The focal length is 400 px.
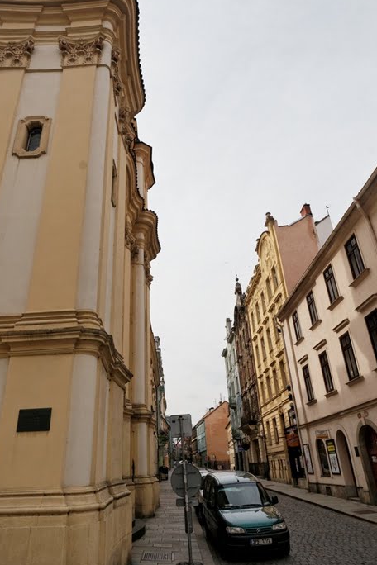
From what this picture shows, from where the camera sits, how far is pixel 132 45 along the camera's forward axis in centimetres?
1169

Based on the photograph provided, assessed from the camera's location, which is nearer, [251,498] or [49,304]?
[49,304]

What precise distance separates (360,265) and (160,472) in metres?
31.4

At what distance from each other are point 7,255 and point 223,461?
72.6 metres

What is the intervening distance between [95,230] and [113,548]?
5.53 meters

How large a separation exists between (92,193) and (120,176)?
320 cm

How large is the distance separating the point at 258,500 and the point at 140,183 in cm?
1473

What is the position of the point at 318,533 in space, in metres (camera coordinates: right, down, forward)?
(3.78, 7.32, 11.99)

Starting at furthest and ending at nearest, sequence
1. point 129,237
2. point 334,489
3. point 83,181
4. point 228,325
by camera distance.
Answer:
1. point 228,325
2. point 334,489
3. point 129,237
4. point 83,181

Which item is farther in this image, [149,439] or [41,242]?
[149,439]

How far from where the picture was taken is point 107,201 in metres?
8.42

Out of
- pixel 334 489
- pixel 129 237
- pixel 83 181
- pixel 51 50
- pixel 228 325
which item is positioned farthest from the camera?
pixel 228 325

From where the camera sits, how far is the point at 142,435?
50.2ft

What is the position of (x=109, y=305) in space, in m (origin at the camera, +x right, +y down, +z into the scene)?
(-1.68, 0.48, 8.43)

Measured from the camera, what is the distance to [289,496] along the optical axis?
850 inches

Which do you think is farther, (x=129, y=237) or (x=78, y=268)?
(x=129, y=237)

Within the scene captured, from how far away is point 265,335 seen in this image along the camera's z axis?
32.6 metres

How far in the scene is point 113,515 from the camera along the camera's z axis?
22.4ft

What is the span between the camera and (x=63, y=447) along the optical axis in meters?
5.81

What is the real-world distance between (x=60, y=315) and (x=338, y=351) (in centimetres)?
1551

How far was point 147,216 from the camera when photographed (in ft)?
62.5

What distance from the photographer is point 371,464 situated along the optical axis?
1683 centimetres

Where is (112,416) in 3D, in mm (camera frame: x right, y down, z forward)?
(-1533, 2702, 8044)
